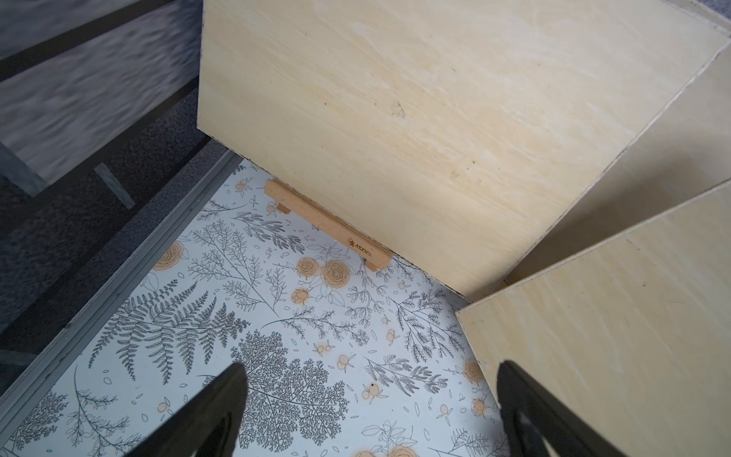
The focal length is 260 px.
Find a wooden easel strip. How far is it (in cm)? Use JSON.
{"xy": [377, 256], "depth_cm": 33.0}
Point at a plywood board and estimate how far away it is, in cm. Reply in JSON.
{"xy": [442, 118], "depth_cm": 25.8}
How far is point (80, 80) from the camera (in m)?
0.227
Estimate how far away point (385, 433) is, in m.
0.286
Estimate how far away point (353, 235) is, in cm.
33.0
